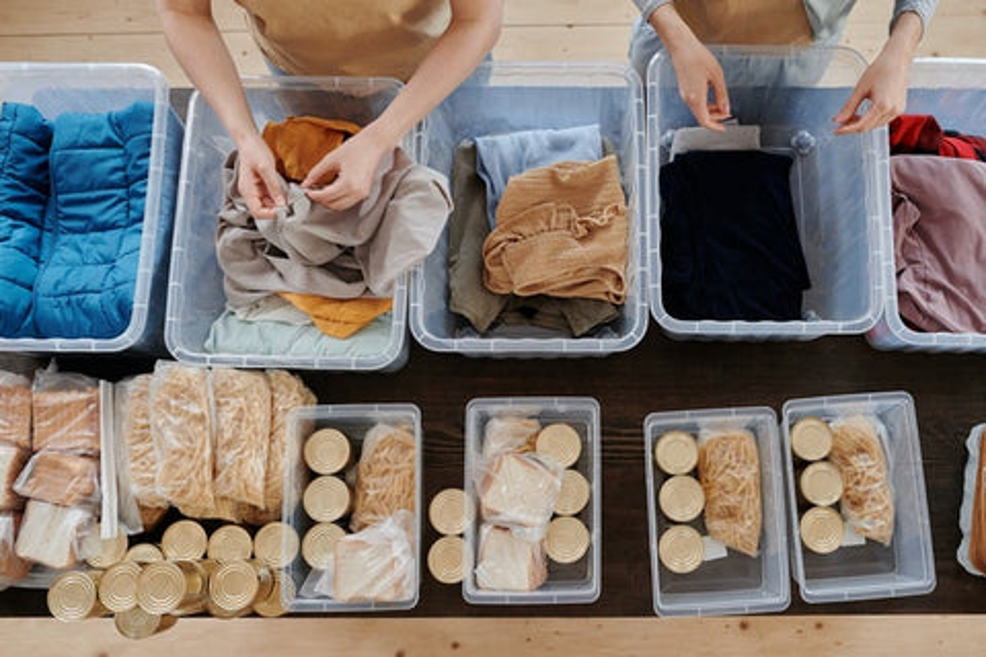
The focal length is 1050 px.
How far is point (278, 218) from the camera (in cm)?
148.5
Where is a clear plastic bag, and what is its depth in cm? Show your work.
Position in the image: (134, 452)
Endpoints: (132, 378), (138, 532)
Size in the image = √((138 - 132)² + (532 - 378)²) = 154 px
Actual size ≈ 22.1 cm
Depth = focal length × actual size / size in the image = 1050 × 22.1 / 154 = 150.7 cm
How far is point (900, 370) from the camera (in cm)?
158.7
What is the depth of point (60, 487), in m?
1.484
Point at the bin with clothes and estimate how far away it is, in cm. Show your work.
Position in the image: (537, 214)
Endpoints: (516, 356), (559, 64)
Size in the image = √((559 - 516)² + (356 - 64)²) = 295 px
Actual size ≈ 45.3 cm
Depth = focal length × actual size / size in the image = 1050 × 45.3 / 295 = 161.2 cm
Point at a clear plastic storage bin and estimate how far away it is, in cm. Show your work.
Position in the image: (520, 113)
Endpoints: (504, 356), (561, 64)
Size in the image = √((561 - 504)² + (356 - 64)²) = 298 px
Actual size ≈ 47.8 cm
Depth = focal length × actual size / size in the image = 1050 × 47.8 / 298 = 168.4 cm
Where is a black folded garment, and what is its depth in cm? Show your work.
Position in the image: (730, 237)
Endpoints: (715, 152), (746, 319)
Size in the image = √((746 - 715)² + (319 - 152)²) = 170 px
Actual size ≈ 26.6 cm
Depth = focal length × actual size / size in the image = 1050 × 26.6 / 170 = 164.3 cm
